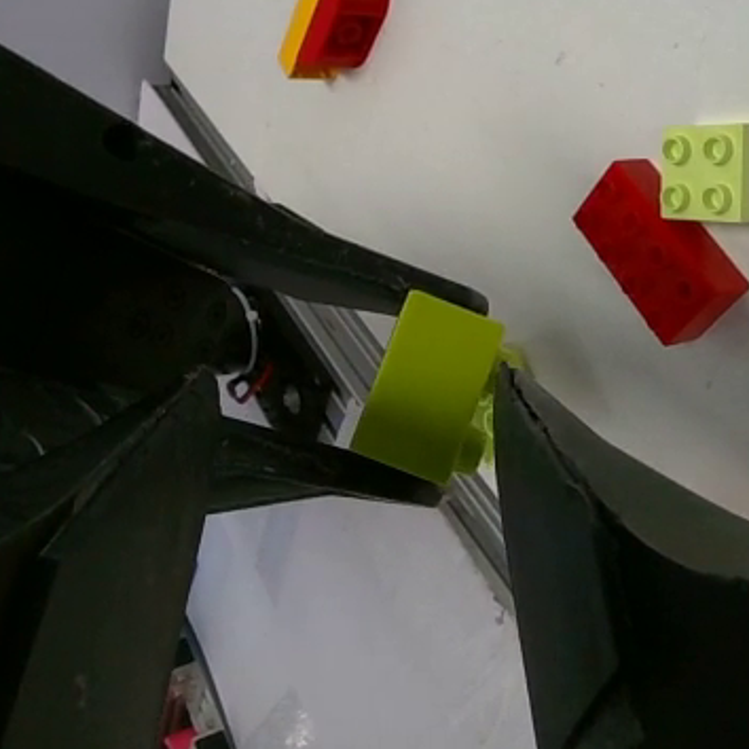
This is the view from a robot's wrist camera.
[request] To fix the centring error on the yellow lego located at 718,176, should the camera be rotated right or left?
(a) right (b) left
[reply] a
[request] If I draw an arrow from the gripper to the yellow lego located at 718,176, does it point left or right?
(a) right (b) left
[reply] a
